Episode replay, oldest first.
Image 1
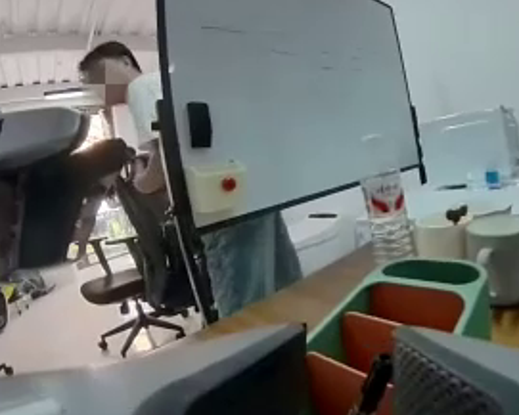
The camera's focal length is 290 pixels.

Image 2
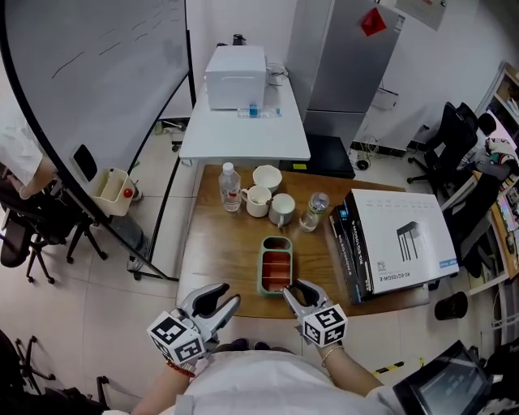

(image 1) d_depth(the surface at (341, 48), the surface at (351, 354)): 85.3 centimetres
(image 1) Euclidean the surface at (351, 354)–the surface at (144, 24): 441.3 centimetres
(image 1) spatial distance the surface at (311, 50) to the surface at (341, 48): 19.1 centimetres
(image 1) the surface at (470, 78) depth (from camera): 131.3 centimetres
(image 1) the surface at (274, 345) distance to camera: 9.4 centimetres
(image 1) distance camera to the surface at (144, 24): 344.7 centimetres
